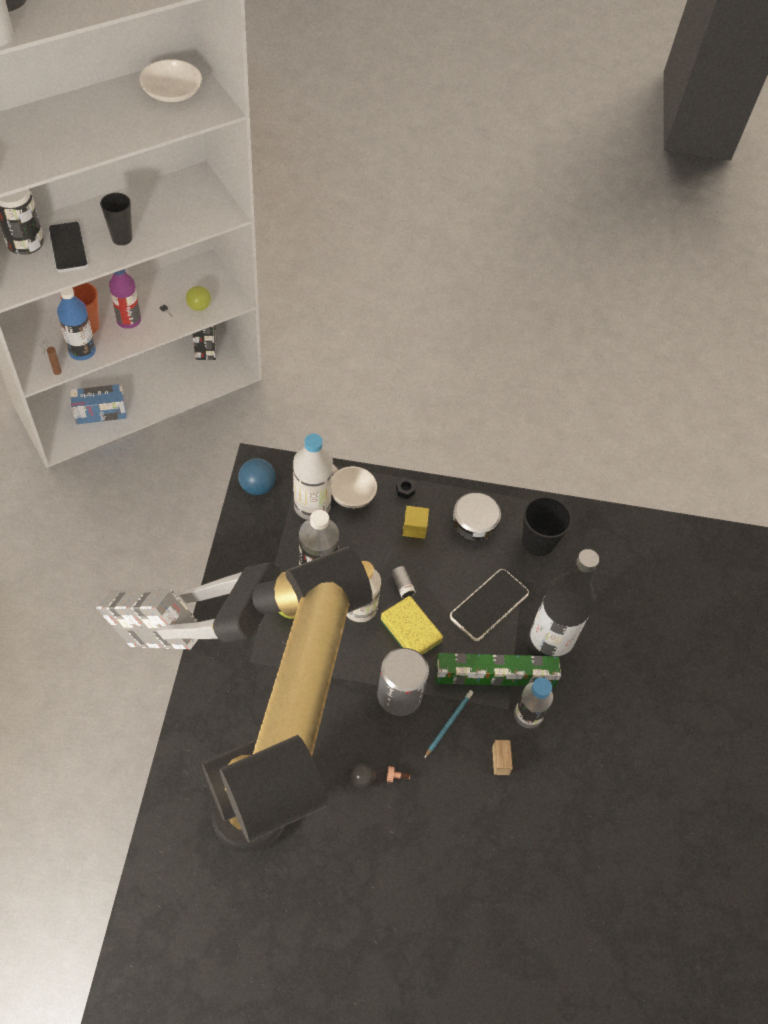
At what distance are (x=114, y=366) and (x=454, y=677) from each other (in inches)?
67.08

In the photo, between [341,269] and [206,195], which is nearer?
[206,195]

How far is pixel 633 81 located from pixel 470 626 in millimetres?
2884

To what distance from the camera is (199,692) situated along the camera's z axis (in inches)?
67.05

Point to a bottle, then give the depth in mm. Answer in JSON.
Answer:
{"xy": [564, 610], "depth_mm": 1612}

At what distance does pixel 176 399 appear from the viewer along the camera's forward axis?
2950 millimetres

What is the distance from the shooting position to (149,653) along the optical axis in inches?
100.03

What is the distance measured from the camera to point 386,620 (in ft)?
5.798

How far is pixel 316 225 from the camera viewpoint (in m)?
3.376

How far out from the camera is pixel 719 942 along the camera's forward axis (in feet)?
5.084

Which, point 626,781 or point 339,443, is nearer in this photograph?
point 626,781

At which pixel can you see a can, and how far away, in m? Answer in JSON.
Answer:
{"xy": [402, 681], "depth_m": 1.618}

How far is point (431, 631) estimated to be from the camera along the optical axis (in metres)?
1.760

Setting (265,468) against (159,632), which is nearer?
(159,632)

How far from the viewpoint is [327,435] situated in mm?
2929

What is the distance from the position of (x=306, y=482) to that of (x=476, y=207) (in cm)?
198.5

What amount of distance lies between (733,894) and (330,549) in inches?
32.33

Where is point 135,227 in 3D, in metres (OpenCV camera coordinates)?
(-0.588, -0.673, 2.475)

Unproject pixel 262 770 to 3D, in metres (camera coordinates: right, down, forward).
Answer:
(-0.130, 0.277, 1.123)
